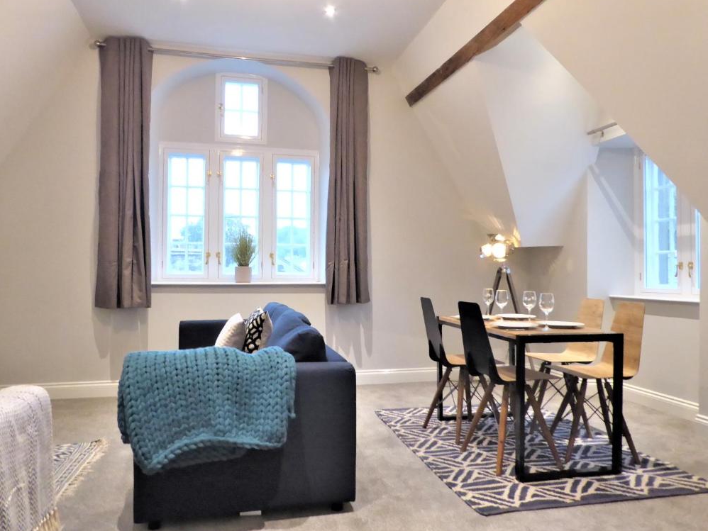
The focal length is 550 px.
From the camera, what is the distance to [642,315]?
3.21 metres

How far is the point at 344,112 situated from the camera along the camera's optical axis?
495cm

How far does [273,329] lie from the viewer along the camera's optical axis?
289 cm

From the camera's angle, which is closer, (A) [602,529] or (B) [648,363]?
(A) [602,529]

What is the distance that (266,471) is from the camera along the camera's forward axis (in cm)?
223

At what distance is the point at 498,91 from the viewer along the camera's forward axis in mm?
4145

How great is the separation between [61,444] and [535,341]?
275 centimetres

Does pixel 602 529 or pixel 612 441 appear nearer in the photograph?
pixel 602 529

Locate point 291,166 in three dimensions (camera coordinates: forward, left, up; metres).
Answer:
(5.17, 0.59, 0.92)

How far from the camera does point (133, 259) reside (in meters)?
4.46

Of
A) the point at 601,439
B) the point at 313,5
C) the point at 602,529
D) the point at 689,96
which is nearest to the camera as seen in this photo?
the point at 602,529

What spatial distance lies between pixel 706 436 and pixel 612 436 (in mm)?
1074

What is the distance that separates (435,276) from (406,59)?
197 centimetres

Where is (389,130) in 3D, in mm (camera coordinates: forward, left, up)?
(5159, -327, 1256)

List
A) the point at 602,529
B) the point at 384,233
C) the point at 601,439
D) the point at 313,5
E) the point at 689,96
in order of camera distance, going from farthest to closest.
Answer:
the point at 384,233 > the point at 313,5 > the point at 601,439 > the point at 689,96 > the point at 602,529

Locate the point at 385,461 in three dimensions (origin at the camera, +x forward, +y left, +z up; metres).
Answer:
(2.99, -0.17, -1.06)

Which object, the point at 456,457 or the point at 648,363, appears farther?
the point at 648,363

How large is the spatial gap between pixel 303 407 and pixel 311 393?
0.20ft

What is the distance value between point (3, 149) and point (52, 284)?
1.10 meters

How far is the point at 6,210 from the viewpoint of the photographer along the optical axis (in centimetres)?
435

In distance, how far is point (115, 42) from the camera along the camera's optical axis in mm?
4496

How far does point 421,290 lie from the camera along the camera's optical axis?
5227 millimetres

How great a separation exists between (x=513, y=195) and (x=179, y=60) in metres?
3.05
